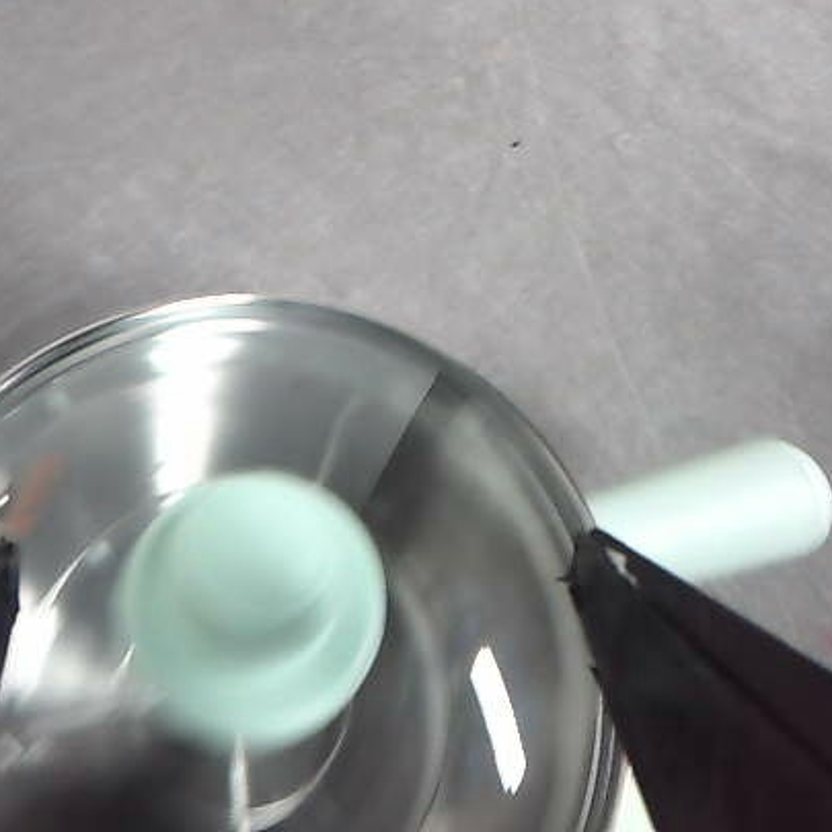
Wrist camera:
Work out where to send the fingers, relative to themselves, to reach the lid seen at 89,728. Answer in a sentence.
Travel 4.7 cm left, 8.0 cm down and 5.7 cm forward.

